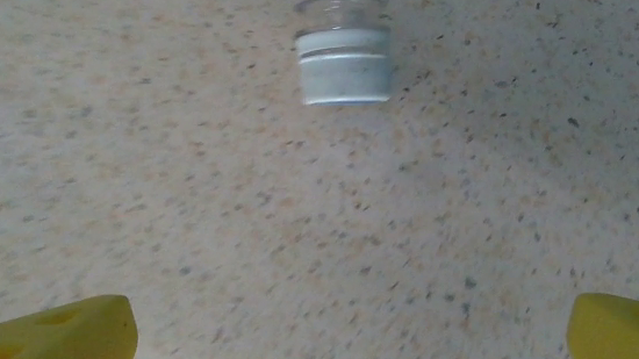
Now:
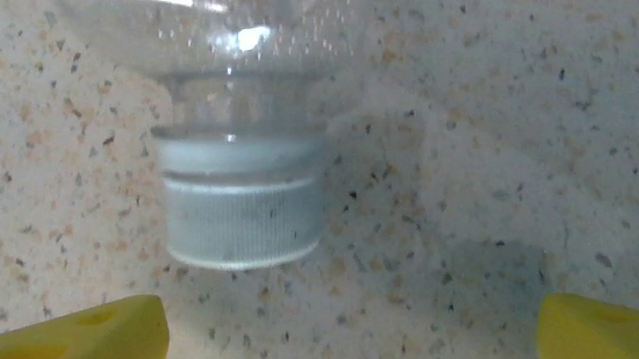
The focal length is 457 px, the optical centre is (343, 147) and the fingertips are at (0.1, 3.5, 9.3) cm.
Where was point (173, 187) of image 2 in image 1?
[306, 61]
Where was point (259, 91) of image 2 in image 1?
[352, 9]
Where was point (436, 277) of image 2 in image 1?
[463, 138]
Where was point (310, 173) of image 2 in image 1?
[383, 52]
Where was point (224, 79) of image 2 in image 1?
[333, 2]
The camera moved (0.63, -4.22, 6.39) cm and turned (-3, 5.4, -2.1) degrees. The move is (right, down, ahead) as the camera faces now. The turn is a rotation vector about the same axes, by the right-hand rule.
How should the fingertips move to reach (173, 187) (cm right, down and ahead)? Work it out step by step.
In image 1: (306, 61)
Lens distortion: small
Without the rotation = (306, 61) rotated by (3, -5.4, 2.1) degrees = (265, 33)
Parallax in y = 33 - 187 = -154 px
Pixels from centre = 33 - 147 = -114 px
Depth = (focal length * move down - pixels from centre * move ahead) / parallax = (457 * (-4.22) - (-114) * 6.39) / (-154) = (-1928.54 - (-728.46)) / (-154) = -1200.08 / (-154) = 7.8 cm
Right of the camera = (x - centre x) * depth / focal length = (173 - 343) * 7.8 / 457 = -2.9 cm
Down from the camera = (y - centre y) * depth / focal length = (187 - 147) * 7.8 / 457 = 0.7 cm
Offset = (right, down, depth) - fingertips = (-2.9, 0.7, 7.8) - (0.1, 3.5, 9.3) = (-3.0, -2.8, -1.5) cm
Between the fingers? no
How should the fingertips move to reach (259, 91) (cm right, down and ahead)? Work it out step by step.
In image 1: (352, 9)
Lens distortion: small
Without the rotation = (352, 9) rotated by (3, -5.4, 2.1) degrees = (314, -18)
Parallax in y = -18 - 91 = -109 px
Pixels from centre = -18 - 147 = -165 px
Depth = (focal length * move down - pixels from centre * move ahead) / parallax = (457 * (-4.22) - (-165) * 6.39) / (-109) = (-1928.54 - (-1054.35)) / (-109) = -874.19 / (-109) = 8.0 cm
Right of the camera = (x - centre x) * depth / focal length = (259 - 343) * 8.0 / 457 = -1.5 cm
Down from the camera = (y - centre y) * depth / focal length = (91 - 147) * 8.0 / 457 = -1.0 cm
Offset = (right, down, depth) - fingertips = (-1.5, -1.0, 8.0) - (0.1, 3.5, 9.3) = (-1.6, -4.5, -1.3) cm
Between the fingers? no
